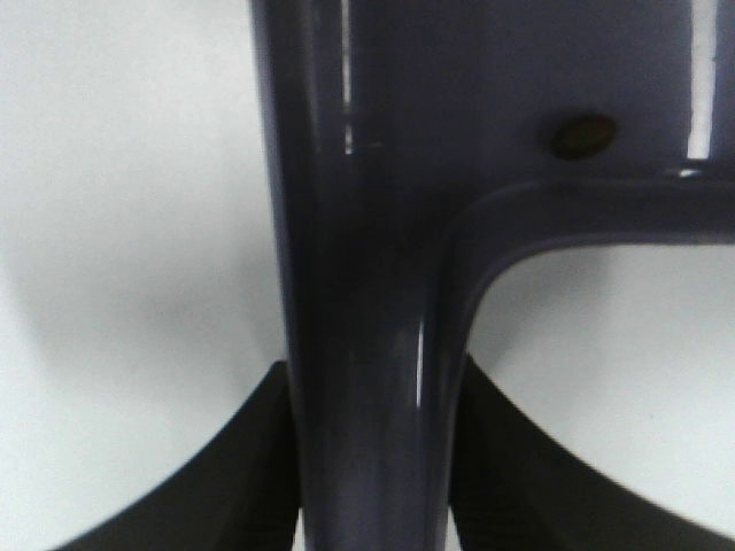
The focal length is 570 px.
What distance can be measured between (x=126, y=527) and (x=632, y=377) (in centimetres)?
9.9

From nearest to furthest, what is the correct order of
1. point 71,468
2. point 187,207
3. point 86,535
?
1. point 86,535
2. point 187,207
3. point 71,468

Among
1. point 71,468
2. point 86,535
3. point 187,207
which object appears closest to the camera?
point 86,535

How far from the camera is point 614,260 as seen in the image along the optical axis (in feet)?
0.359

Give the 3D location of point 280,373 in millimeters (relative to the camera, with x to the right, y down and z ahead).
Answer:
(-16, 24, 109)

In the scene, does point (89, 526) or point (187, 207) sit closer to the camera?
point (187, 207)

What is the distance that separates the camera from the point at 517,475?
76 millimetres

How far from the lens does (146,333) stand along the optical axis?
0.116 m

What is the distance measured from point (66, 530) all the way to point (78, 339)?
0.062 meters

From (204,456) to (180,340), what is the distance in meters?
0.038

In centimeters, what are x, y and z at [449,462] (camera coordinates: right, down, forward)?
(1.7, 4.3, 11.5)

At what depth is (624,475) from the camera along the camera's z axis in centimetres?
13.0

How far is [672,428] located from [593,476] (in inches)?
2.42

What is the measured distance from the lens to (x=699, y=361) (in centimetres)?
11.6

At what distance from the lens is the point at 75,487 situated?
0.450 ft

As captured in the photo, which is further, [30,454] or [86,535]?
[30,454]

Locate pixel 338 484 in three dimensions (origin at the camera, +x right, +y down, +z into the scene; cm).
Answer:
(-0.6, 5.0, 12.1)

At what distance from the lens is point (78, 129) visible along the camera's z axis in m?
0.097

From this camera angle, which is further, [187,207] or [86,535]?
[187,207]

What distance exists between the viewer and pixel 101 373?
12.2 centimetres

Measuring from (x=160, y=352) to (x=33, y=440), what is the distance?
0.043 m

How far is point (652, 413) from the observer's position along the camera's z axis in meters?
0.123

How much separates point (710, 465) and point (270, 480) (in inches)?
4.01
